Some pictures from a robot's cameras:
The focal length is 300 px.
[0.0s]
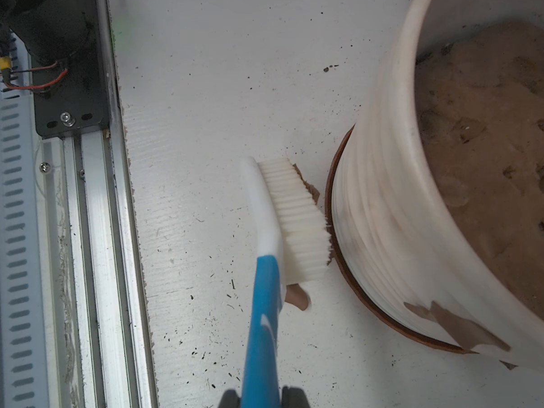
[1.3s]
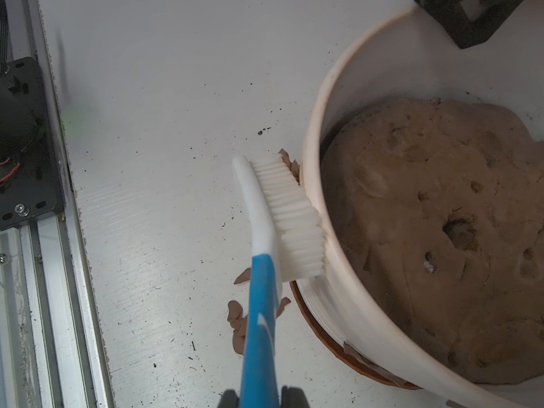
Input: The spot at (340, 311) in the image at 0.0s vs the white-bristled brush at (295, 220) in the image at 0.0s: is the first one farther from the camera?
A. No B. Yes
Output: B
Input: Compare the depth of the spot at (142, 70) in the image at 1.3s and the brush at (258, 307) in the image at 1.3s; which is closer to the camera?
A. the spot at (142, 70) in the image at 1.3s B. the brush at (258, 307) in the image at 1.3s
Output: B
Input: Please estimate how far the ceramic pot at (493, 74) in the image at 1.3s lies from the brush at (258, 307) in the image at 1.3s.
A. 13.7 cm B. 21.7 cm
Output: B
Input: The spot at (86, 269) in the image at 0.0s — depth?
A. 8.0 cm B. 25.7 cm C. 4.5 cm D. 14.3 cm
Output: B
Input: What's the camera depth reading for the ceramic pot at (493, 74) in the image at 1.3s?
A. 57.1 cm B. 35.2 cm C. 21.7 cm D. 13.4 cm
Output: C
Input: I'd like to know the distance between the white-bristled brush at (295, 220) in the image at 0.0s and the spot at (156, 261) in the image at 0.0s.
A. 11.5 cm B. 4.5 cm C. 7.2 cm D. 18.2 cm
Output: D
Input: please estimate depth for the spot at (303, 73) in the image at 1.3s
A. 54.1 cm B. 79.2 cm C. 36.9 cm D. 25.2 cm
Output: C
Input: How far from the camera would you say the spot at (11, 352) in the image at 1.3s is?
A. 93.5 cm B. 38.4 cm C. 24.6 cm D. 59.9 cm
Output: C
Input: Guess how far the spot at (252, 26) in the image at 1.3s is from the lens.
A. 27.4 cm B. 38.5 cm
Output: B
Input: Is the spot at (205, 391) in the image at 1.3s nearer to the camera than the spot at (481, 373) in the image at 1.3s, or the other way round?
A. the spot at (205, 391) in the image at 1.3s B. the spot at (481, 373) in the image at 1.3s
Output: B
